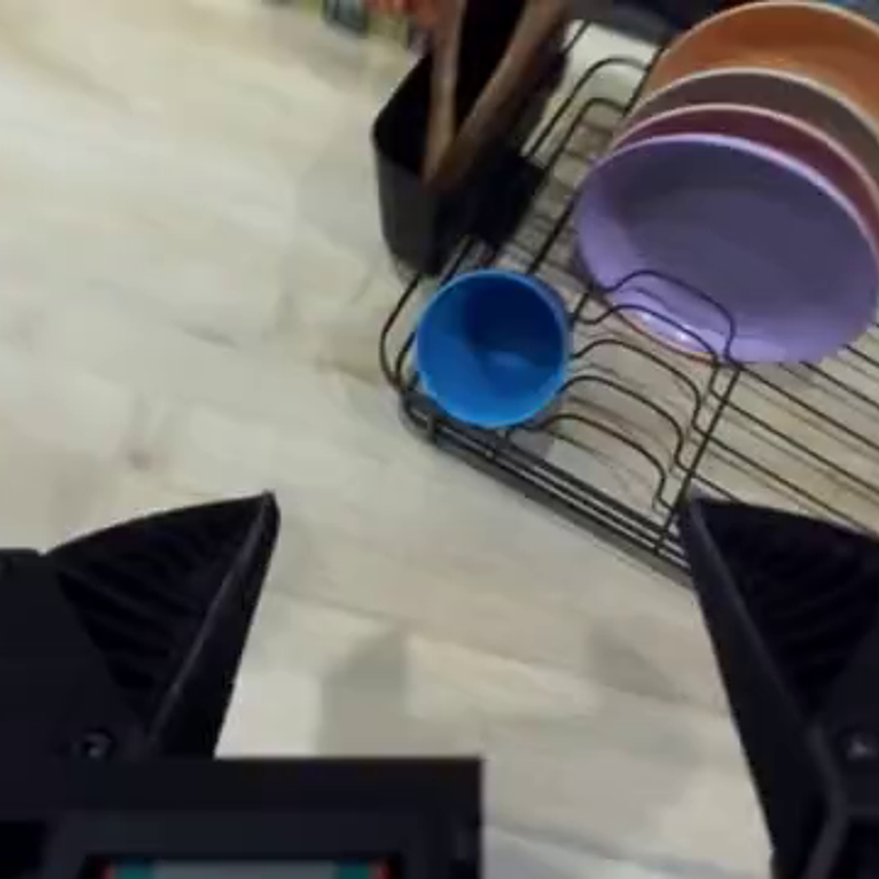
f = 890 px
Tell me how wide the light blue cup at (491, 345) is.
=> Looks like 0.079 meters.
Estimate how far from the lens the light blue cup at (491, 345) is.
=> I'd say 0.484 meters.
